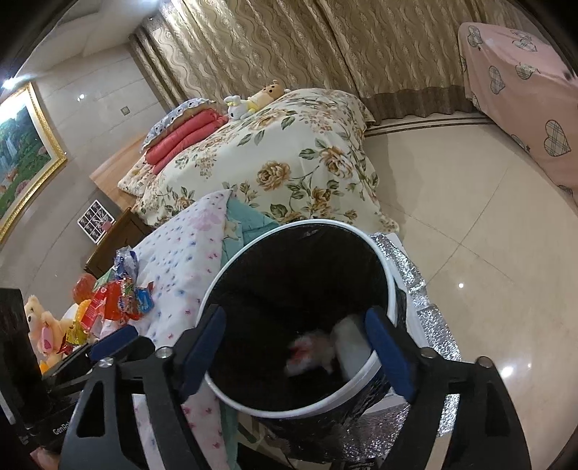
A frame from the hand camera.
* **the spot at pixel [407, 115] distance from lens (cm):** 144.0
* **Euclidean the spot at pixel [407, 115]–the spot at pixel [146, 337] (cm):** 205.1
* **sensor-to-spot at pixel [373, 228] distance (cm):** 80.9
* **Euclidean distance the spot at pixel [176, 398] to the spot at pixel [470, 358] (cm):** 62.5
